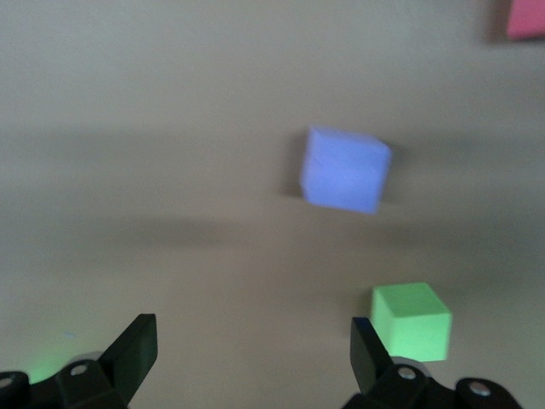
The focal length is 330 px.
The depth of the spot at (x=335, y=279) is 38.3 cm.
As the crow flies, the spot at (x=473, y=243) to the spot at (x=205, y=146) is 30.9 cm.
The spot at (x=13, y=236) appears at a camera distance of 36.2 cm.
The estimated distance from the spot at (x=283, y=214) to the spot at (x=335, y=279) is 10.1 cm.
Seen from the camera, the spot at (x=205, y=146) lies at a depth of 32.7 cm.
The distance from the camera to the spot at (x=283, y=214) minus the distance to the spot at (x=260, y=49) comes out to 5.8 cm.
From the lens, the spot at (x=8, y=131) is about 32.1 cm away.
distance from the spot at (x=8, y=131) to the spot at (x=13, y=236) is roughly 11.8 cm
